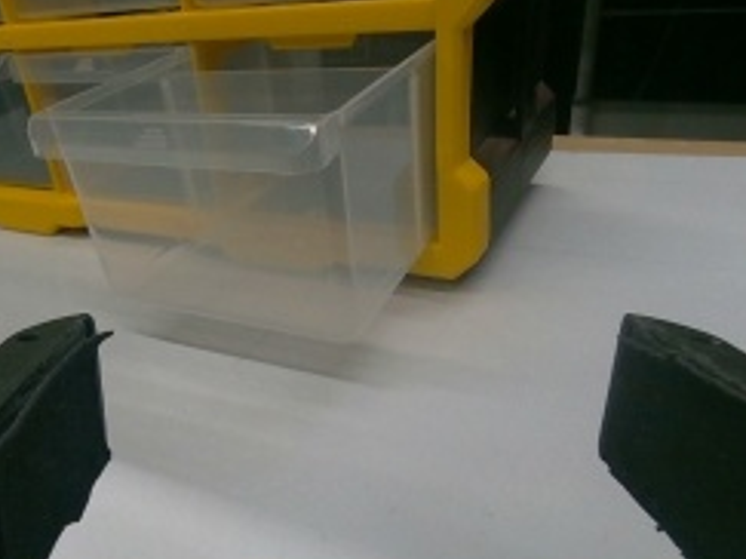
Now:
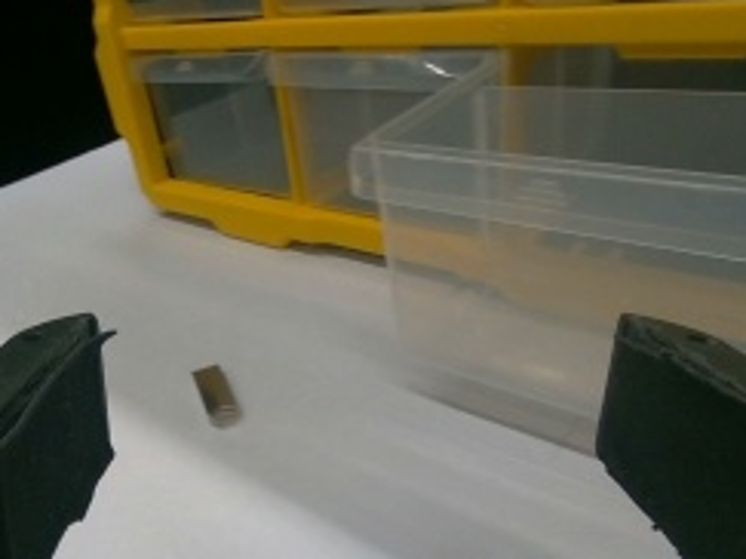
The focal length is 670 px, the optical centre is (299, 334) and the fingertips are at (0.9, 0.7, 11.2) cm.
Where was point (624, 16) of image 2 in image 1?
[263, 16]
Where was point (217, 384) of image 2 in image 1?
out of view
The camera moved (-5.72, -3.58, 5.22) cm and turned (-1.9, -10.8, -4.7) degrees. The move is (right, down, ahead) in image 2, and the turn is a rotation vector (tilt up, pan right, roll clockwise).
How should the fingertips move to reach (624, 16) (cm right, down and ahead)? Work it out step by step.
In image 1: (263, 16)
Lens distortion: small
Corrected for the turn = (263, 16) rotated by (1.9, 10.8, 4.7) degrees = (418, -12)
Disparity in x = 418 - 624 = -206 px
Pixels from centre = 418 - 299 = 119 px
Depth = (focal length * move right - pixels from centre * move ahead) / disparity = (670 * (-5.72) - 119 * 5.22) / (-206) = (-3832.4 - 621.18) / (-206) = -4453.58 / (-206) = 21.6 cm
Right of the camera = (x - centre x) * depth / focal length = (624 - 299) * 21.6 / 670 = 10.5 cm
Down from the camera = (y - centre y) * depth / focal length = (16 - 334) * 21.6 / 670 = -10.3 cm
From the fingertips = (right, down, depth) - fingertips = (10.5, -10.3, 21.6) - (0.9, 0.7, 11.2) = (9.6, -11.0, 10.4) cm
Between the fingers? no
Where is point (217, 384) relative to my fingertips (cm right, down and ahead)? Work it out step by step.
In image 1: out of view, so can't triangulate
Estimated depth ~ 27.5 cm
Right of the camera = (x - centre x) * depth / focal length = (217 - 299) * 27.5 / 670 = -3.4 cm
Down from the camera = (y - centre y) * depth / focal length = (384 - 334) * 27.5 / 670 = 2.1 cm
From the fingertips = (right, down, depth) - fingertips = (-3.4, 2.1, 27.5) - (0.9, 0.7, 11.2) = (-4.3, 1.4, 16.3) cm
Between the fingers? no
